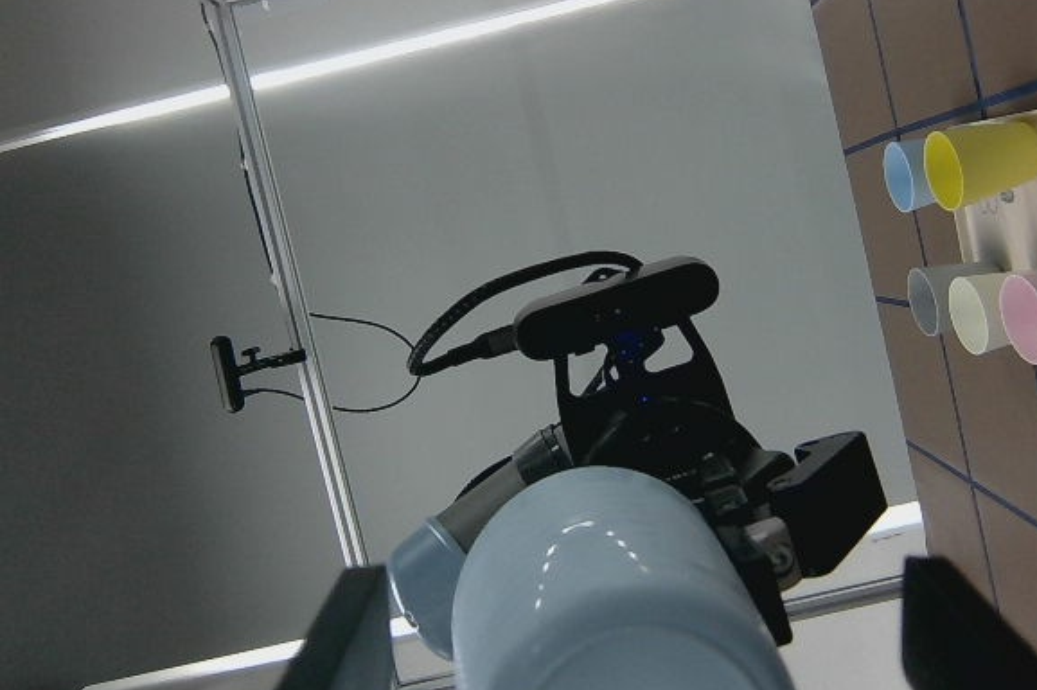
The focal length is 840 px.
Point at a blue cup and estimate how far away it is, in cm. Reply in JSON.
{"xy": [904, 171], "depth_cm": 89.3}
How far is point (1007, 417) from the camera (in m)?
0.965
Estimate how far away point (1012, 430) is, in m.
0.957
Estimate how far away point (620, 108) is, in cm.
179.9
